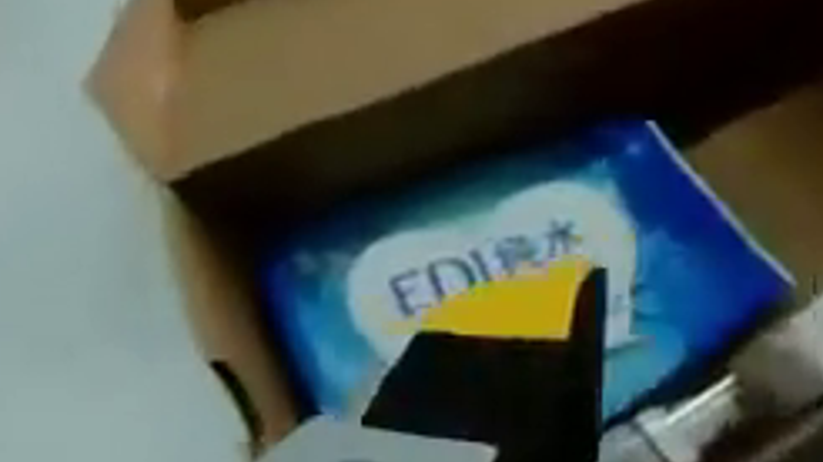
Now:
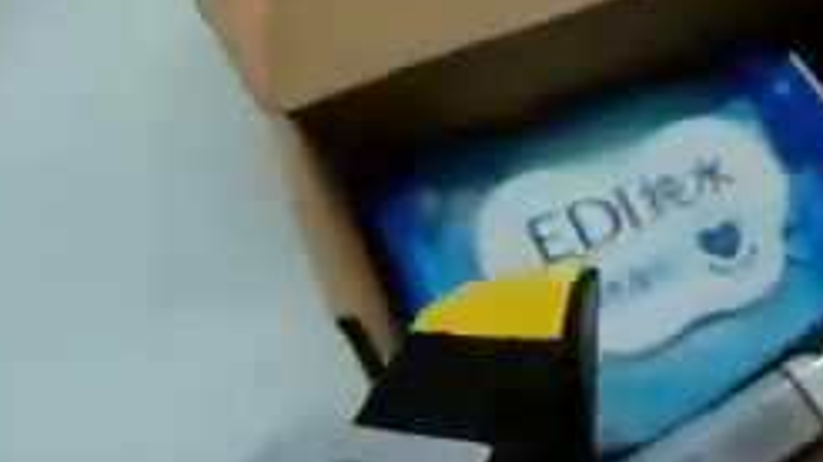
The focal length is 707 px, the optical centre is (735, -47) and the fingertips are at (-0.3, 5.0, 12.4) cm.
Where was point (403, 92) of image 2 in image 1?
[279, 161]
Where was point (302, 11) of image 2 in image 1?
[200, 87]
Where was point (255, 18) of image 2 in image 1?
[155, 95]
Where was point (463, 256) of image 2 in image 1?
[337, 310]
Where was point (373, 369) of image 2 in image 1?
[249, 418]
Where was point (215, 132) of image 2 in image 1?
[110, 202]
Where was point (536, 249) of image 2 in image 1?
[398, 303]
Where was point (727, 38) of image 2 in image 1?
[590, 102]
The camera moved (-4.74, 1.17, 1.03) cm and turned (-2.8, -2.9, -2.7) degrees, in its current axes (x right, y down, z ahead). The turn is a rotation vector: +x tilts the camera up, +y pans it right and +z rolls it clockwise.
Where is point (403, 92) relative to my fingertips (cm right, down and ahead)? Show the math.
Match in image 1: (279, 161)
Lens distortion: too large to triangulate
Depth by eye ≈ 18.7 cm
Right of the camera ≈ -9.7 cm
Down from the camera ≈ 4.0 cm
From the fingertips = (right, down, depth) - fingertips = (-9.7, 4.0, 18.7) - (-0.3, 5.0, 12.4) = (-9.4, -1.0, 6.3) cm
If I closed now, would that point be between the fingertips? no
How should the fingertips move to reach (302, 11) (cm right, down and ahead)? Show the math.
Match in image 1: (200, 87)
Lens distortion: too large to triangulate
Depth by eye ≈ 21.3 cm
Right of the camera ≈ -15.1 cm
Down from the camera ≈ 2.0 cm
From the fingertips = (right, down, depth) - fingertips = (-15.1, 2.0, 21.3) - (-0.3, 5.0, 12.4) = (-14.8, -3.0, 8.9) cm
If I closed now, would that point be between the fingertips? no
